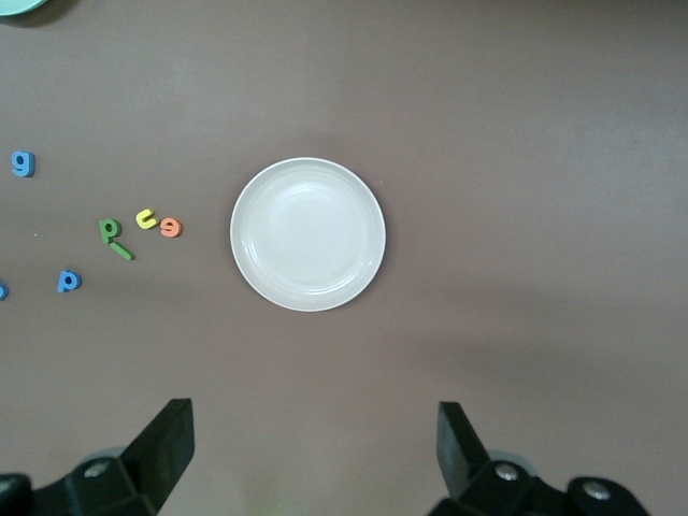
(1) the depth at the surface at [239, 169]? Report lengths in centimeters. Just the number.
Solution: 54.1
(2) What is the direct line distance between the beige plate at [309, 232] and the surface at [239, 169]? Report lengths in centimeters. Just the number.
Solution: 12.3
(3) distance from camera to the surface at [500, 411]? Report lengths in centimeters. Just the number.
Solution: 58.8
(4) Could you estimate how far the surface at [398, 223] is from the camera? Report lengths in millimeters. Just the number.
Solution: 544
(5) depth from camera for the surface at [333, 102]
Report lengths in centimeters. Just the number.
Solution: 51.9
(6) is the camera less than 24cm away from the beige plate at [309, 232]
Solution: No
